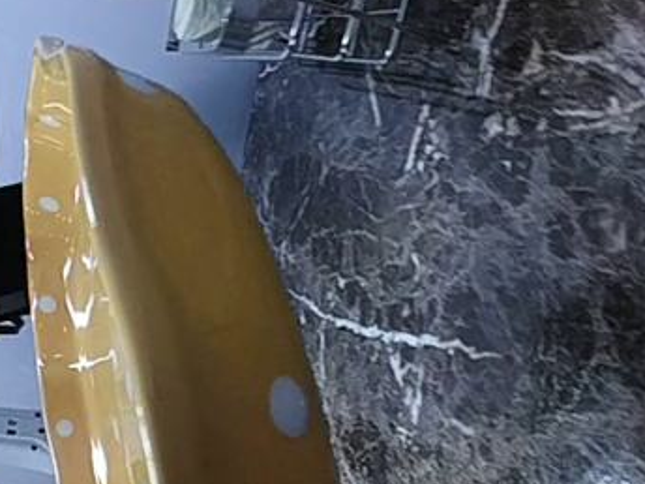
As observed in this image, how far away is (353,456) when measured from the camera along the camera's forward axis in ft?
1.158

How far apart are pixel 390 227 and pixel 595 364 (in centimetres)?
17.3

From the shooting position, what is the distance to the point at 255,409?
0.216 ft

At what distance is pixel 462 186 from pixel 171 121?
220 millimetres

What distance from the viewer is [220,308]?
0.230 feet

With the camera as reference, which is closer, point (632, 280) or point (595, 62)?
point (632, 280)

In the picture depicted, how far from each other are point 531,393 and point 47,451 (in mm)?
480

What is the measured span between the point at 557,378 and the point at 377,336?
0.148 metres

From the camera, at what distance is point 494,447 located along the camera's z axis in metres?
0.237

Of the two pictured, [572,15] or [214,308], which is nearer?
[214,308]

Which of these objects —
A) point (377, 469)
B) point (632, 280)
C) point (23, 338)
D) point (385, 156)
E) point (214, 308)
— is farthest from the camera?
point (23, 338)

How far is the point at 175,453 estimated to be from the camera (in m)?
0.059

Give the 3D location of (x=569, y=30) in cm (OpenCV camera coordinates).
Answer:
(9.6, -8.1, 22.8)

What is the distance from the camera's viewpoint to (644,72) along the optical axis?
0.622ft

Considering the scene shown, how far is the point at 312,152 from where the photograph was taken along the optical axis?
0.499 m

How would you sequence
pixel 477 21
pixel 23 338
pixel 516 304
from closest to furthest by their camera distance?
pixel 516 304, pixel 477 21, pixel 23 338

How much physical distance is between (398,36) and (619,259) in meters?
0.226

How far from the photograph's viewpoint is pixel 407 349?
31.5 cm

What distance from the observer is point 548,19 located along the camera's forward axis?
24.0 centimetres

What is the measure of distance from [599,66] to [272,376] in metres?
0.192

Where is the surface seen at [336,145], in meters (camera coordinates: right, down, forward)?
(0.010, -0.068, 0.451)

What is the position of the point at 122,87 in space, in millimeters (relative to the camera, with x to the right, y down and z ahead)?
(-28, -22, 85)

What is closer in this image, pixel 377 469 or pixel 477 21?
pixel 477 21
